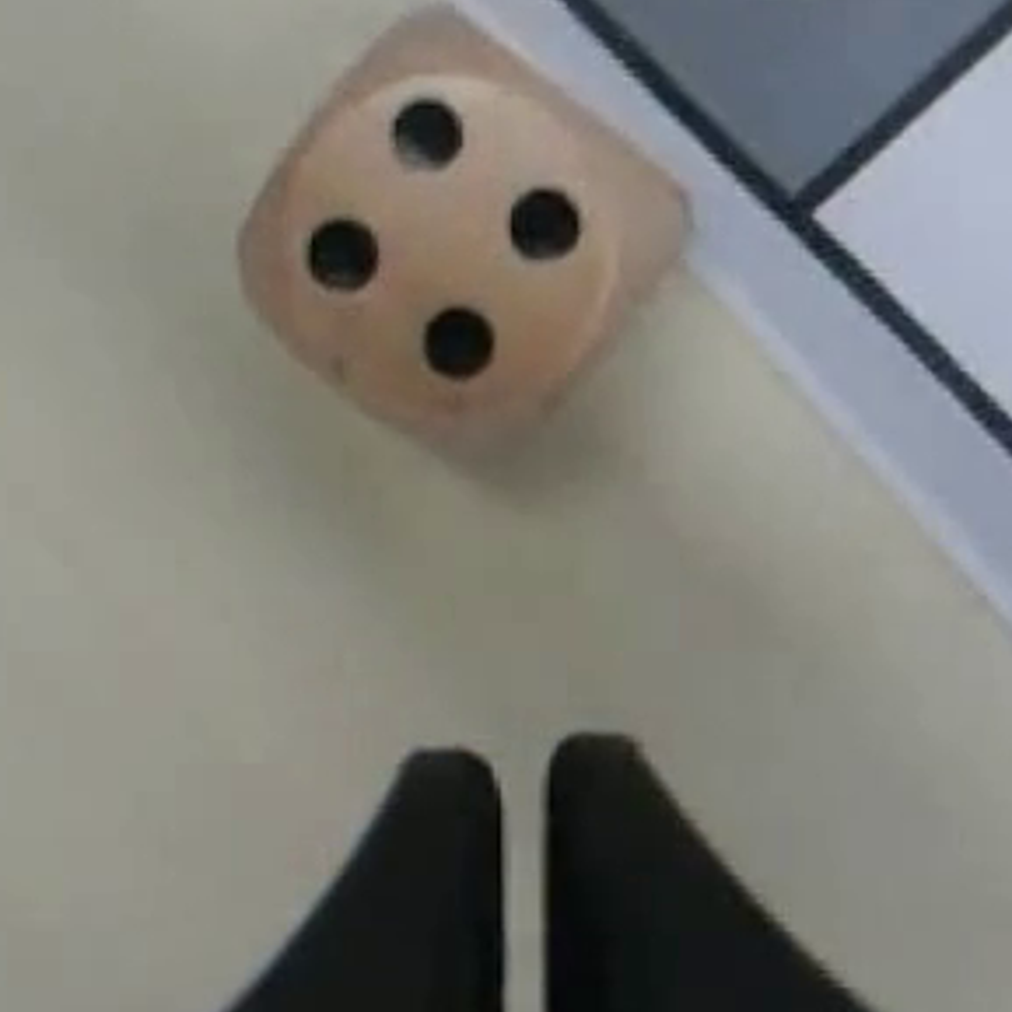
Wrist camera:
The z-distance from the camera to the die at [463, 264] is 13.6 centimeters.
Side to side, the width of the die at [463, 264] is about 3.0 centimeters.
